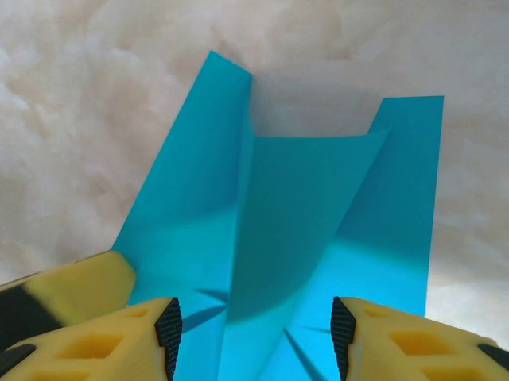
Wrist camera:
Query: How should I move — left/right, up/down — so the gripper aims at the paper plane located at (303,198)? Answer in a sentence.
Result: To point right at the paper plane located at (303,198), I need to shift 1.9cm to the right and 1.6cm up.
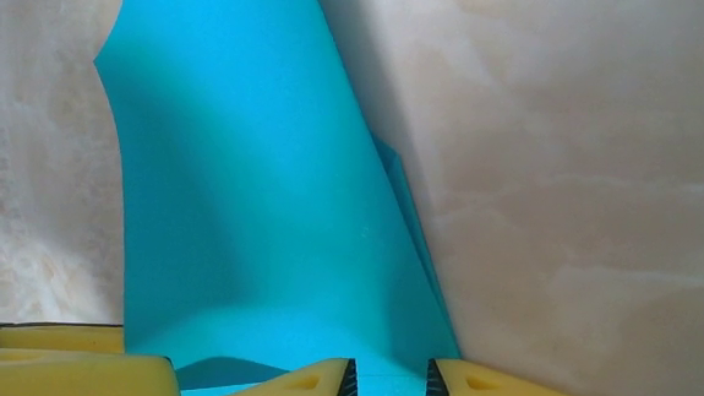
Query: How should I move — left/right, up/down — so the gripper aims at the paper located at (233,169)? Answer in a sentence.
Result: To point right at the paper located at (233,169), I need to shift 3.9cm to the left and 2.8cm up.
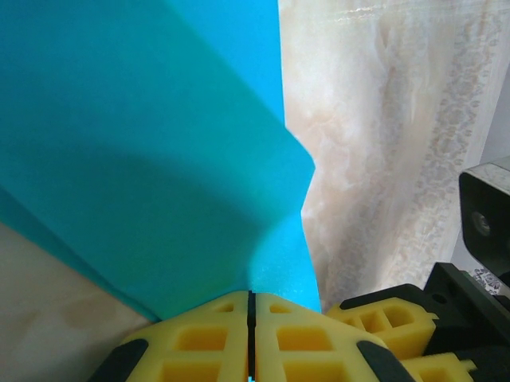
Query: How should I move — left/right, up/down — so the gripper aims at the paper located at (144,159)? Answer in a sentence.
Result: To point right at the paper located at (144,159), I need to shift 2.1cm to the left and 5.1cm up.
